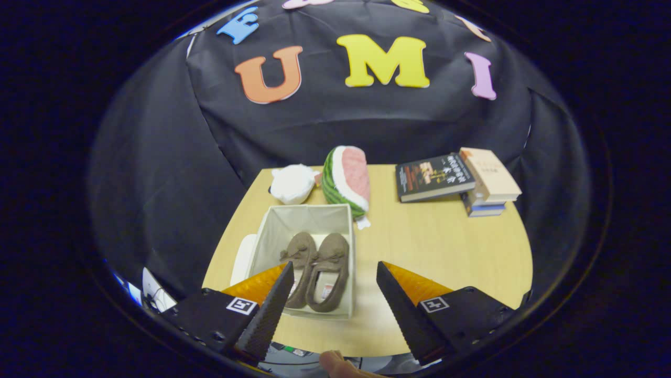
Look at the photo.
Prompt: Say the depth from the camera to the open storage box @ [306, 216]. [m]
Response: It's about 0.379m away.

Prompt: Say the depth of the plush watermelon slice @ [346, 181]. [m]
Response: It's about 0.467m away.

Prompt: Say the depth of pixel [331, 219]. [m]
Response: It's about 0.384m away.

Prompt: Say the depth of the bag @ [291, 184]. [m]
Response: It's about 0.533m away.

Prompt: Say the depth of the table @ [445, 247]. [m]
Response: It's about 0.388m away.

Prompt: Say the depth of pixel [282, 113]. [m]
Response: It's about 0.664m away.

